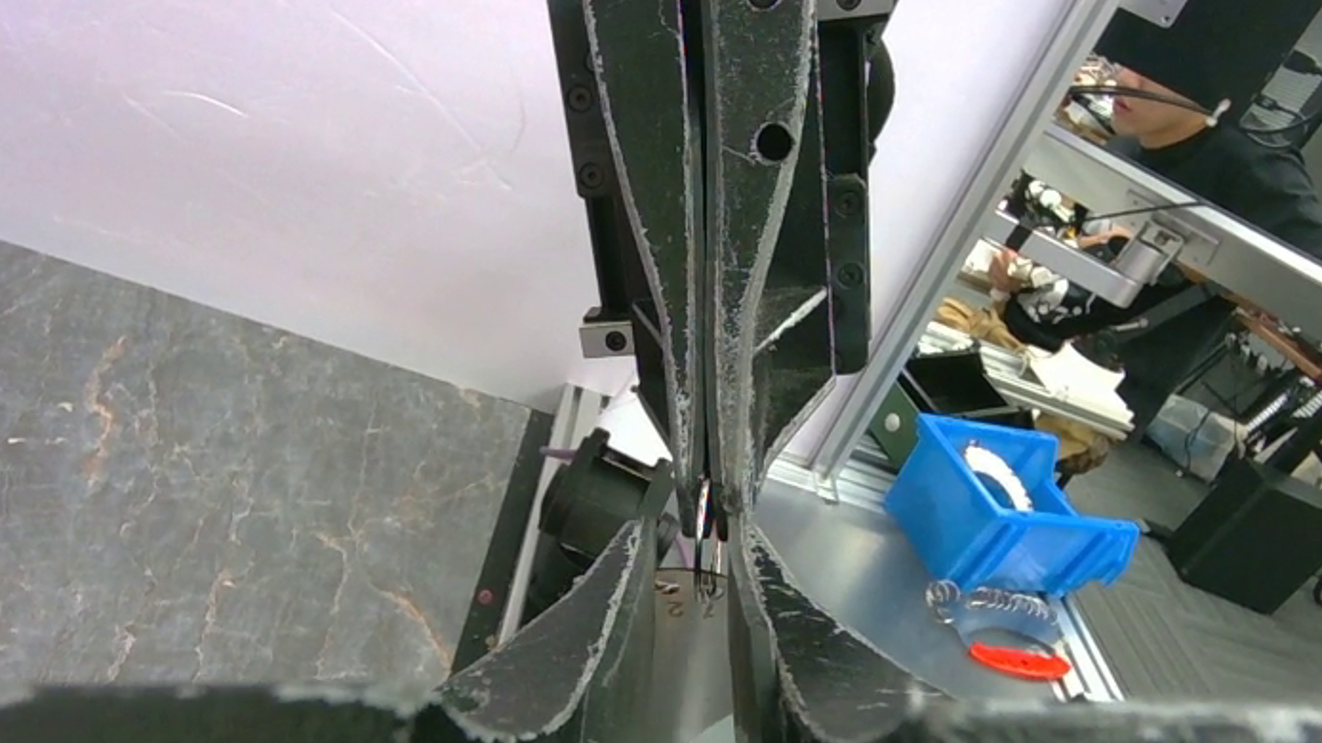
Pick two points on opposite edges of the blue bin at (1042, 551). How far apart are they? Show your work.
Actual size ~ 24.9 cm
Edge pixels: (890, 491), (1138, 531)
Apparent size = sqrt((1138 - 890)**2 + (531 - 491)**2) = 251 px
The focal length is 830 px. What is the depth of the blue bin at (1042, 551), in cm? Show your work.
Distance = focal length * actual size / apparent size = 830 * 24.9 / 251 = 82.3 cm
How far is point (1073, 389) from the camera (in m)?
1.341
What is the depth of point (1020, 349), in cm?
146.5
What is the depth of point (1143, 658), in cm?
238.1
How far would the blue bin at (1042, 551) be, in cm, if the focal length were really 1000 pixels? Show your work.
Distance = focal length * actual size / apparent size = 1000 * 24.9 / 251 = 99.2 cm
